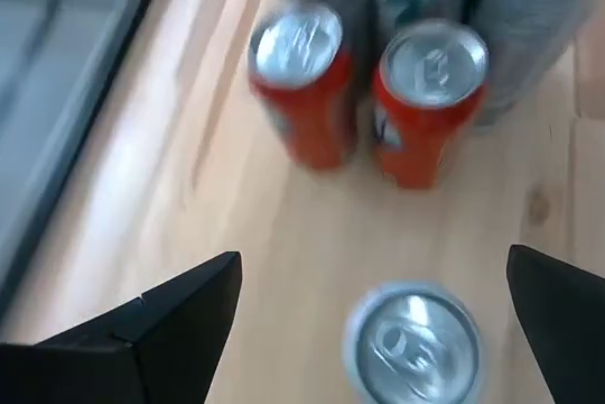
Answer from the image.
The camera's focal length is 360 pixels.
1. After a left-right flip of the image, is the silver can located at (412, 351) to the right or left of the red can located at (300, 56)? Answer in JSON.
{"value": "left"}
2. Sweeping your eyes left to right across the picture, which one do you see second, the silver can located at (412, 351) or the red can located at (300, 56)? Answer in JSON.
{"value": "the silver can"}
3. Pushing a blind up over this picture from the bottom, which disappears first: the silver can located at (412, 351) or the red can located at (300, 56)? Answer in JSON.
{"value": "the silver can"}
4. Which of the red can located at (300, 56) or the silver can located at (412, 351) survives longer if the picture is cropped upward from its bottom? Answer in JSON.
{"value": "the red can"}
